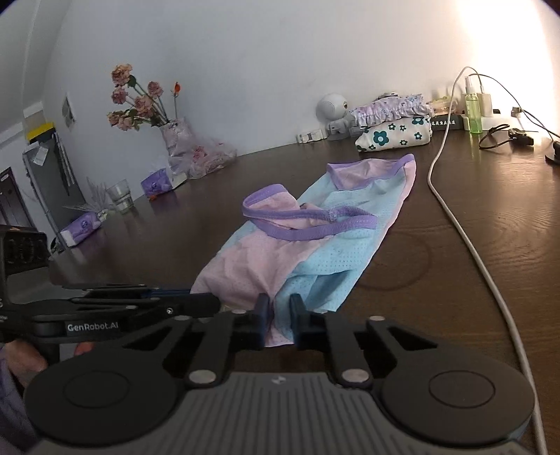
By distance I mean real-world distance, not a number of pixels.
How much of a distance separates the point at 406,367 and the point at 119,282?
388mm

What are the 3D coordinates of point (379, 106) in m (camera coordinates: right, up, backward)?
(0.181, 0.245, -0.417)

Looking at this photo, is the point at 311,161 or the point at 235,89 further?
the point at 235,89

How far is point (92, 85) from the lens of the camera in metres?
1.220

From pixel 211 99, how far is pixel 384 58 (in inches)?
25.28

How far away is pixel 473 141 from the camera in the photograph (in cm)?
38.1

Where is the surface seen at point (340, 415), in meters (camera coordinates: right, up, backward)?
(0.011, -0.034, -0.040)

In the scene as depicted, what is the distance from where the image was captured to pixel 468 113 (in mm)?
414

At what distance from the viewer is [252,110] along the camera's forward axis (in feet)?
2.730

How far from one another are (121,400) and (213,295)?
0.142 metres

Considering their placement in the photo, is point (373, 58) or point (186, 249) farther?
point (373, 58)

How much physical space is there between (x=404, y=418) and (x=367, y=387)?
0.013m

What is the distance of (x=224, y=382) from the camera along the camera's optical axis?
52mm

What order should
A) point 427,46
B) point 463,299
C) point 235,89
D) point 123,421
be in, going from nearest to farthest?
point 123,421
point 463,299
point 427,46
point 235,89

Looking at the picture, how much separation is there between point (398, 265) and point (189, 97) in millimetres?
1047

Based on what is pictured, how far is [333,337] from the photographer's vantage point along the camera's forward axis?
0.076 meters

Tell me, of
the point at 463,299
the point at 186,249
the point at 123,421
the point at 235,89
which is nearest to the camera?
the point at 123,421

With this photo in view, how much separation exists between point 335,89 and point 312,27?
0.693 feet

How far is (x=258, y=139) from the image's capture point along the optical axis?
0.891m

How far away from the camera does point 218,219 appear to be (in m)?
0.410

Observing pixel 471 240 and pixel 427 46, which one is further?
pixel 427 46

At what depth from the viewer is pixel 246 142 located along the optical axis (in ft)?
3.011

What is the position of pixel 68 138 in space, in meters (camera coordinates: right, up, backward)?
(-2.221, 1.048, -1.883)
